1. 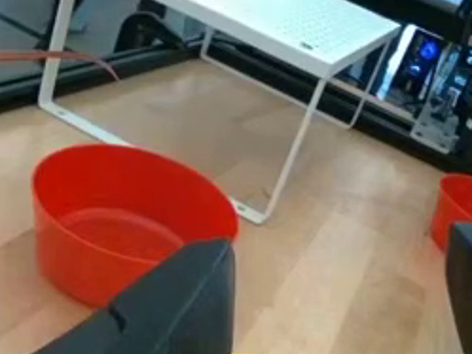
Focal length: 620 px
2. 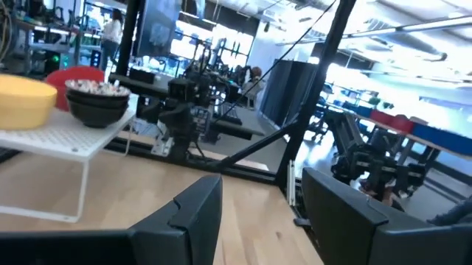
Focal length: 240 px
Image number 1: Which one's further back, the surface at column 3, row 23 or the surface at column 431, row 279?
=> the surface at column 3, row 23
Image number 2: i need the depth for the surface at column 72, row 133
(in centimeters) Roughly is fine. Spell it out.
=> forty-four centimetres
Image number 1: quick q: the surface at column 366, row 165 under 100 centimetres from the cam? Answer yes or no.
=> yes
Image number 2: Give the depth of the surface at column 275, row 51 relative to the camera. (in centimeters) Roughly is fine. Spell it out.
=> five hundred eighteen centimetres
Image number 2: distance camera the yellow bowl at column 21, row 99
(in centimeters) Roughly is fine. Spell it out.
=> thirty-seven centimetres
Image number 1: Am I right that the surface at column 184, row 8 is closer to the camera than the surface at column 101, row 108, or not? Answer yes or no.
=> yes
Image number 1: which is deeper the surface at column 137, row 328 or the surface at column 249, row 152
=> the surface at column 249, row 152
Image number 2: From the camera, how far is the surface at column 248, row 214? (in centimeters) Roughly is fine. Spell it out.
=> sixty-two centimetres
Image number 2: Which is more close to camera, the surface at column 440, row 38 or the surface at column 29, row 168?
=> the surface at column 29, row 168
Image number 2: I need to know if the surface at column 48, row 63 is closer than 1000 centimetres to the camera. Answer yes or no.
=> yes
